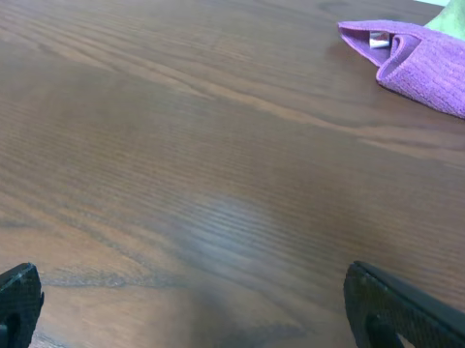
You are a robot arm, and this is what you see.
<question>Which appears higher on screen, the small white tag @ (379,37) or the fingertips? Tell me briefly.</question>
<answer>In the image, the small white tag @ (379,37) appears higher than the fingertips.</answer>
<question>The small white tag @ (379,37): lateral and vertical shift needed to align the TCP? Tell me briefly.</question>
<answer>Go 0.217m right and 0.065m up.</answer>
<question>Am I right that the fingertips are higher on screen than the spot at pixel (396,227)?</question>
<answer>No.</answer>
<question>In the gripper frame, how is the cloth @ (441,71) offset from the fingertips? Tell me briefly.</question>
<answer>It's 0.248m right, 0.035m up and 0.250m forward.</answer>
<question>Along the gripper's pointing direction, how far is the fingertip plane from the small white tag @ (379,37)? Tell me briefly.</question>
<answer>0.320m ahead.</answer>
